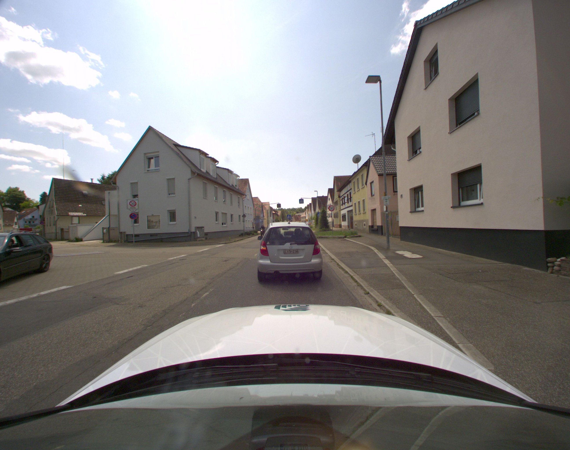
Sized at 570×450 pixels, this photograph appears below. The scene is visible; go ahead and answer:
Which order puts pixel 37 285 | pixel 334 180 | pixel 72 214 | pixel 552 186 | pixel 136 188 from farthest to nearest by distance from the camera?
pixel 334 180, pixel 72 214, pixel 136 188, pixel 37 285, pixel 552 186

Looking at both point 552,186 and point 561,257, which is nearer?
point 561,257

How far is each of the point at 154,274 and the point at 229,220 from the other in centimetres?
2298

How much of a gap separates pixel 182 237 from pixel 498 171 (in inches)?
853

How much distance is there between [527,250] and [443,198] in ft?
12.0

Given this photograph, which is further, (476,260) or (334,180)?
(334,180)

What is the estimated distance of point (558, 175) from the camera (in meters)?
4.96

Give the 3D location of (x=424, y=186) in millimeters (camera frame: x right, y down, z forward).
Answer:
(6384, -1729, 10039)

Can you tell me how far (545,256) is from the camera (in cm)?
498

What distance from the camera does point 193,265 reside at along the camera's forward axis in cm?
811

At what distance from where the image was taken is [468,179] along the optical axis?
297 inches

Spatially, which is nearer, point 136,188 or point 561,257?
point 561,257

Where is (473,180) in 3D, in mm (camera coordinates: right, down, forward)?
(6331, -1473, 7336)

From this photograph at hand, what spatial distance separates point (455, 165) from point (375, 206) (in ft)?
38.8

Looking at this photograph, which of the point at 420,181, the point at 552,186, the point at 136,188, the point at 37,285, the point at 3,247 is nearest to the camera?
the point at 552,186

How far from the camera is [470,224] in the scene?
721cm

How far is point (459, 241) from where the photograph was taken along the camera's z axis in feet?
25.7

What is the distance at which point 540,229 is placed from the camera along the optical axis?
16.5 ft

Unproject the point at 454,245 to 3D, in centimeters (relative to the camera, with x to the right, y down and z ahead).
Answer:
(637, 85, 821)

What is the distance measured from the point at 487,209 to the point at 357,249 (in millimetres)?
5435

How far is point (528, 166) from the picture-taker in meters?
5.22

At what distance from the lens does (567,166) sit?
4.94 metres

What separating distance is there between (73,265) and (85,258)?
259 centimetres
